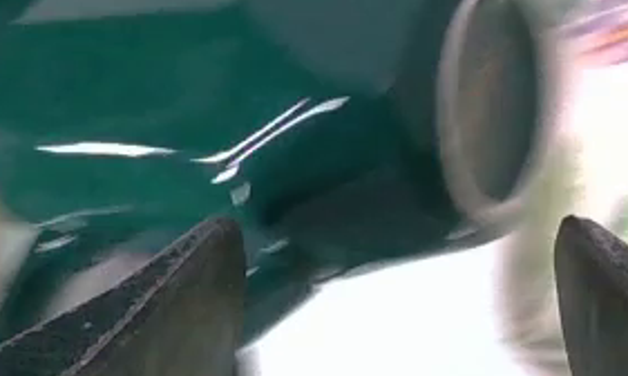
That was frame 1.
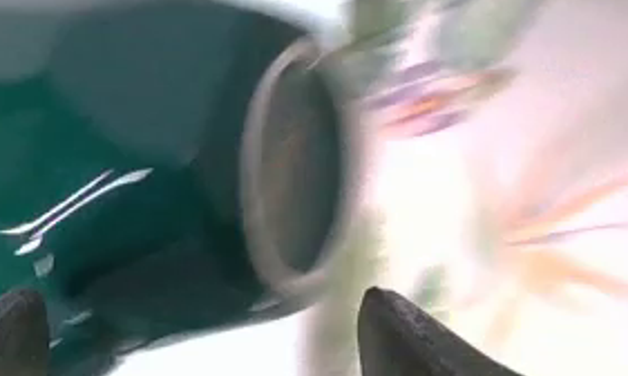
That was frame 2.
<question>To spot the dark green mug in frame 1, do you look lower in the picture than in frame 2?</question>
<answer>no</answer>
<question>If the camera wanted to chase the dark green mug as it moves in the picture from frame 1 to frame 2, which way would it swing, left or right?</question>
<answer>left</answer>
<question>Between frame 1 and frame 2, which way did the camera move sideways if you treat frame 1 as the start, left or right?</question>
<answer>right</answer>
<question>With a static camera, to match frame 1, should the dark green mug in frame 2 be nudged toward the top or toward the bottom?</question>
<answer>toward the top</answer>
